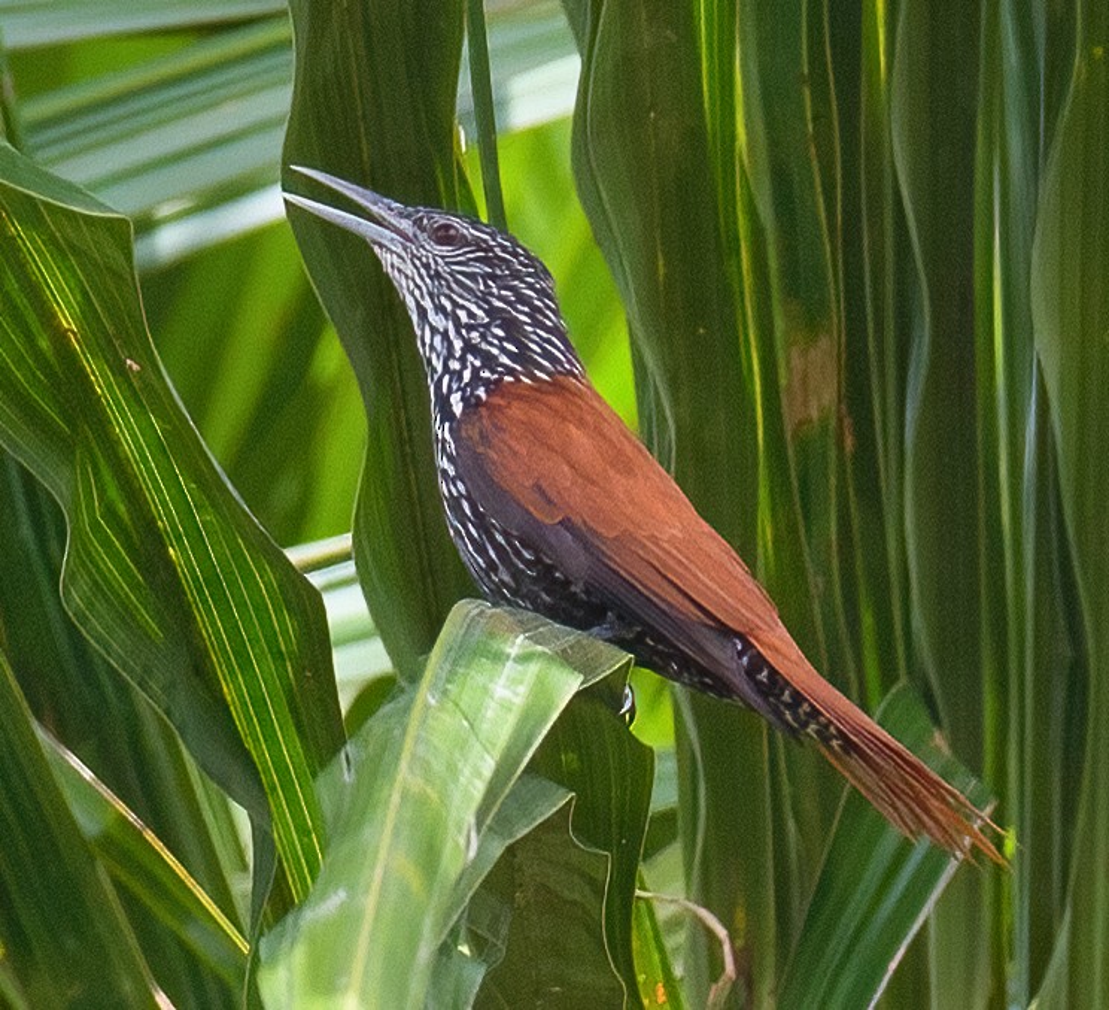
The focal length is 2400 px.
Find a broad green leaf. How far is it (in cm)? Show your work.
Position in the image: (424, 809)
Edges: (301, 1003), (537, 618)
Apparent size = sqrt((537 - 301)^2 + (1003 - 618)^2) = 452 px
Physical size ≈ 9.3 cm
Depth = focal length * physical size / apparent size = 2400 * 9.3 / 452 = 49.4 cm
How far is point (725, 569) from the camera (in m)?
0.710
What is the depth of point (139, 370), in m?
0.615
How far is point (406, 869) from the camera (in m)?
0.475
